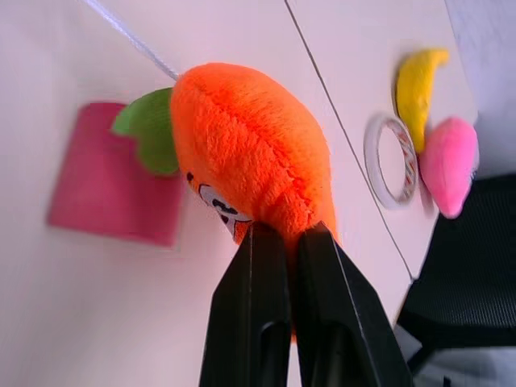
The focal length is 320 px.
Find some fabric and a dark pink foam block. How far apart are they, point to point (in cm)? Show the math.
Fabric: pixel (250, 143), depth: about 8.0 cm
Dark pink foam block: pixel (106, 195), depth: about 14.1 cm
Offset in the image plane: about 6.6 cm
Depth offset = 14.1 - 8.0 = 6.1 cm
Distance = sqrt(offset in the image plane^2 + depth offset^2) = sqrt(6.6^2 + 6.1^2) = 9.0 cm
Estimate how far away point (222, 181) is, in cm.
8.4
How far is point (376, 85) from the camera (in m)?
0.343
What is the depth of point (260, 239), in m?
0.073
